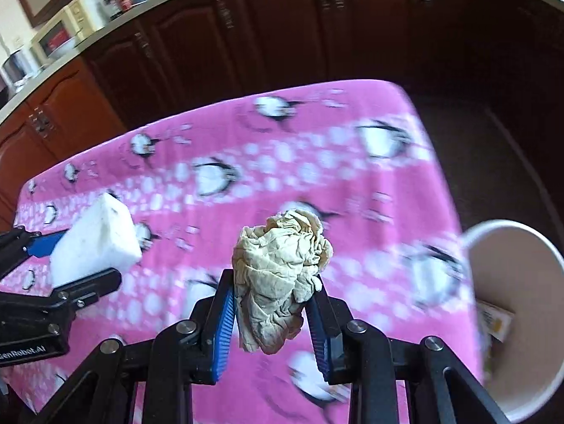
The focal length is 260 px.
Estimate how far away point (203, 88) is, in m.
1.11
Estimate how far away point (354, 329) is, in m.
0.07
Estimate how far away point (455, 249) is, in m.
0.17
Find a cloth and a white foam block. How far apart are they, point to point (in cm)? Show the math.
Cloth: pixel (278, 258), depth ≈ 10.5 cm
White foam block: pixel (101, 239), depth ≈ 14.3 cm
Gap in the image plane ≈ 11.3 cm
Depth gap = 14.3 − 10.5 = 3.8 cm
Straight-line distance = √(gap in the image plane² + depth gap²) = √(11.3² + 3.8²) = 11.9 cm
